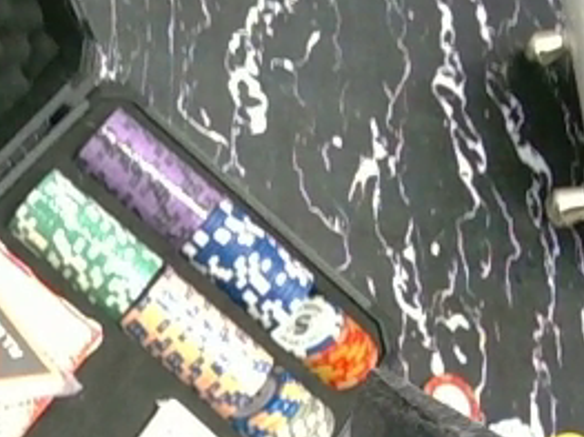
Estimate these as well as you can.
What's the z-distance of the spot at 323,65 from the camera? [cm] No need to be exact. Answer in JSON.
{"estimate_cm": 64}

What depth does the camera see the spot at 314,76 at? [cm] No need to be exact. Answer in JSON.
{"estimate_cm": 63}

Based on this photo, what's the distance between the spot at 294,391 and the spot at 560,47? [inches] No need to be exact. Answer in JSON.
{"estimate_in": 15}

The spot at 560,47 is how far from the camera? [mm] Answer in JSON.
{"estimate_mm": 726}

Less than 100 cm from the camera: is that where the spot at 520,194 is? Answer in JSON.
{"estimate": true}

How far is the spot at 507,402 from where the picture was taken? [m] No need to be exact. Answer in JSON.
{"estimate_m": 0.61}

